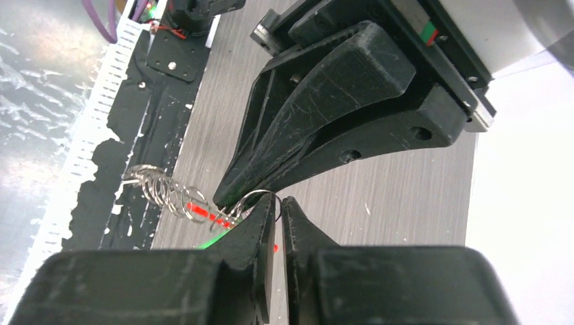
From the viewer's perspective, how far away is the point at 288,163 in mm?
136

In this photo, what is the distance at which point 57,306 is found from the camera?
31 mm

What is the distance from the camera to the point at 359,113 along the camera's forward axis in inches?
4.44

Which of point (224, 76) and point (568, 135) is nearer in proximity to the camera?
point (224, 76)

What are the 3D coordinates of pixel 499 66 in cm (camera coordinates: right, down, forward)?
(7.0, -3.2, 9.4)

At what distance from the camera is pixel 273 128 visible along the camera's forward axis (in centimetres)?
12.5

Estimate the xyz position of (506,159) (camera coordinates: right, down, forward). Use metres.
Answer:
(0.559, -0.017, 0.725)

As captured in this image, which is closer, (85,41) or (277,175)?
(277,175)

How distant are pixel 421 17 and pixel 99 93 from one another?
0.42 meters

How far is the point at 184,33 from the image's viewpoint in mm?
437

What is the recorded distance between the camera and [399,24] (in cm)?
8.4

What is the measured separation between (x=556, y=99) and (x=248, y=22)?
0.72 m

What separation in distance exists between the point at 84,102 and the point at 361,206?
490 mm

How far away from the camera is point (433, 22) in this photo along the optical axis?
88mm

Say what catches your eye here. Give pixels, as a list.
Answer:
- chain (162, 189)

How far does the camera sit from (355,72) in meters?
0.09

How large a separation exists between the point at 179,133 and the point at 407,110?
39.4cm

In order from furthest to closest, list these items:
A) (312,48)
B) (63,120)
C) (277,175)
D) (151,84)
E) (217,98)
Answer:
(217,98), (151,84), (63,120), (277,175), (312,48)
